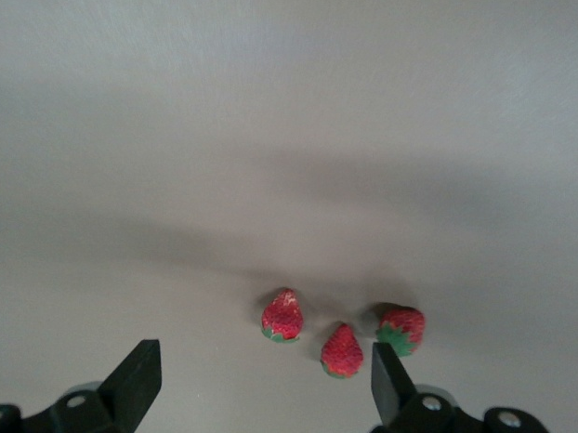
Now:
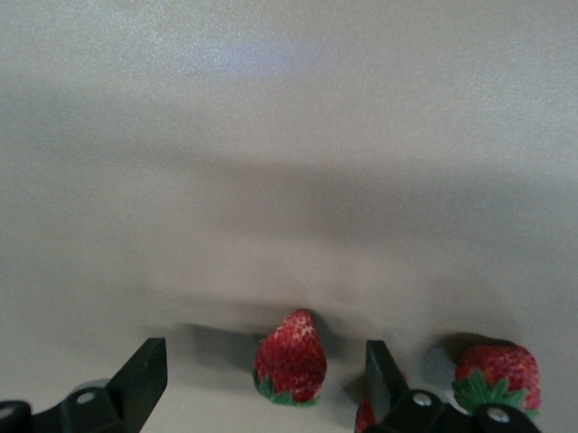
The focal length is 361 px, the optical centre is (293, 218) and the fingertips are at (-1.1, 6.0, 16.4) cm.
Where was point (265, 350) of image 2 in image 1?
[268, 312]
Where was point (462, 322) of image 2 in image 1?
[384, 296]
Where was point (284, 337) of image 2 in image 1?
[279, 305]
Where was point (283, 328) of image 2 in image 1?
[278, 299]
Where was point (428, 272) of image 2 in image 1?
[364, 268]
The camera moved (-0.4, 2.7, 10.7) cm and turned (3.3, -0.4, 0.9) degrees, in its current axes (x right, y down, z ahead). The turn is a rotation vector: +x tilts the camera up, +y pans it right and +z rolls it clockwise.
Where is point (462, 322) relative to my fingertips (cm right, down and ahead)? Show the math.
Match in image 1: (384, 296)
Lens distortion: small
Without the rotation = (384, 296) rotated by (-3.3, 0.4, -0.9) degrees = (389, 317)
Shift in x = 389 - 462 = -73 px
Pixels from centre = 389 - 293 = 96 px
Depth = (focal length * move right - pixels from centre * move ahead) / shift = (361 * (-0.4) - 96 * 10.7) / (-73) = (-144.4 - 1027.2) / (-73) = -1171.6 / (-73) = 16.0 cm
Right of the camera = (x - centre x) * depth / focal length = (462 - 293) * 16.0 / 361 = 7.5 cm
Down from the camera = (y - centre y) * depth / focal length = (322 - 218) * 16.0 / 361 = 4.6 cm
Offset = (right, down, depth) - fingertips = (7.5, 4.6, 16.0) - (-1.1, 6.0, 16.4) = (8.6, -1.4, -0.4) cm
Would the fingertips close on that exact spot? no
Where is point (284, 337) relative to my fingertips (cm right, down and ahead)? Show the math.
Match in image 1: (279, 305)
Lens distortion: small, but the shift is too small to rely on once the turn is undone
Depth: about 14.4 cm
Right of the camera = (x - centre x) * depth / focal length = (284 - 293) * 14.4 / 361 = -0.4 cm
Down from the camera = (y - centre y) * depth / focal length = (337 - 218) * 14.4 / 361 = 4.7 cm
Offset = (right, down, depth) - fingertips = (-0.4, 4.7, 14.4) - (-1.1, 6.0, 16.4) = (0.7, -1.3, -2.0) cm
Would the fingertips close on that exact spot? maybe
